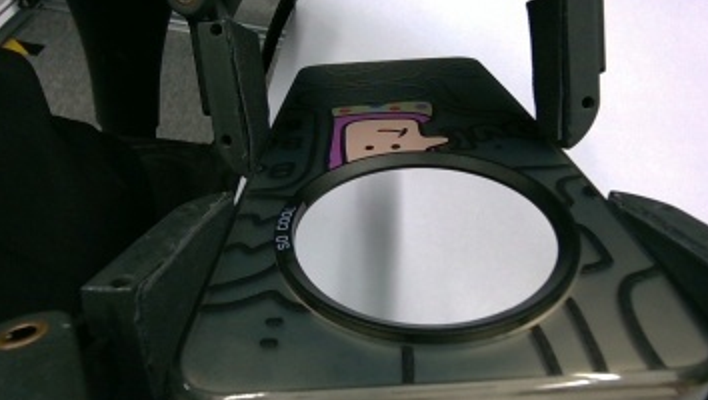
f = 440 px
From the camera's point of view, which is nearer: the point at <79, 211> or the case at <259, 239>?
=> the case at <259, 239>
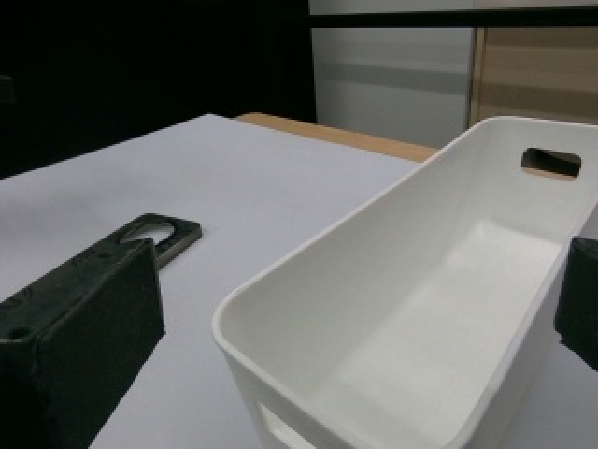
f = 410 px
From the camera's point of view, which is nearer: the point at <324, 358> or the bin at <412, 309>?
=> the point at <324, 358>
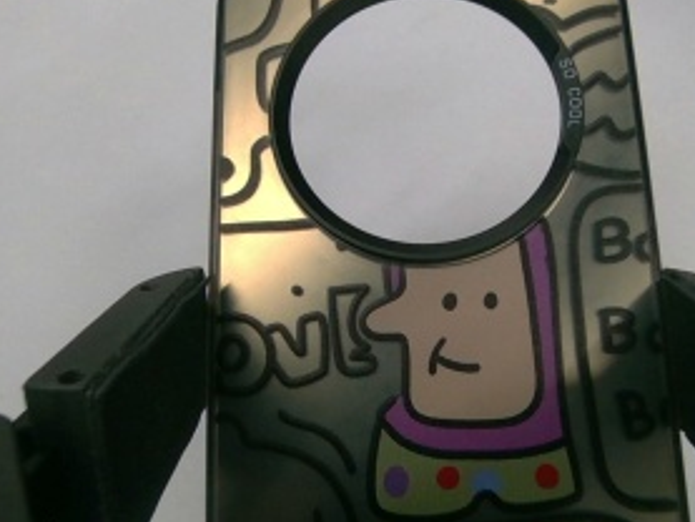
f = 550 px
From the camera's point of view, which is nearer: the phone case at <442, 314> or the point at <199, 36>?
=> the phone case at <442, 314>
